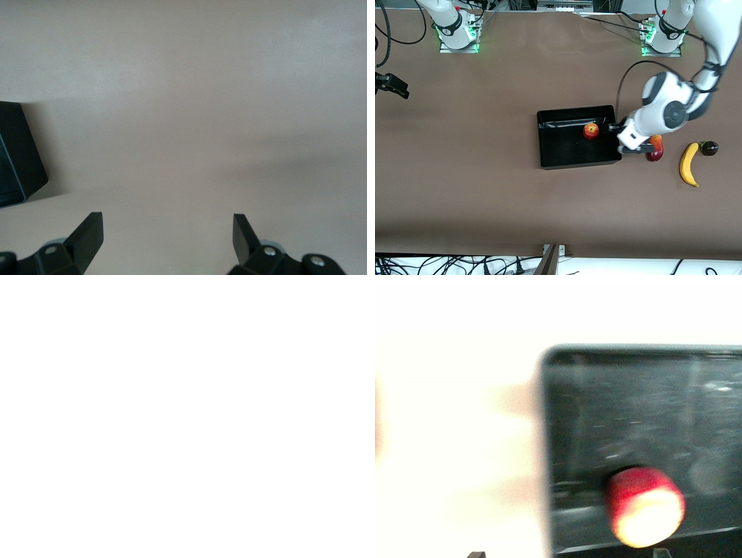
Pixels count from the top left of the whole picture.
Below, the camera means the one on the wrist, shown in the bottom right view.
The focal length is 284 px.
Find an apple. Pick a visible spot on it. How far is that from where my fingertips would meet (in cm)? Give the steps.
Where the fingertips would meet: pixel (571, 556), depth ≈ 16.4 cm
Apple: pixel (646, 507), depth ≈ 25.6 cm
Forward = object depth − fingertip depth = 25.6 − 16.4 = 9.2 cm
Right of the fingertips ≈ 6.2 cm
Down from the fingertips ≈ -1.0 cm
Distance = √(forward² + right² + down²) = √(9.2² + 6.2² + (-1.0)²) = 11.1 cm
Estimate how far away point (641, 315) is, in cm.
25.7
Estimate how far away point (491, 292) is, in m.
0.23
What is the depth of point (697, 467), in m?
0.33
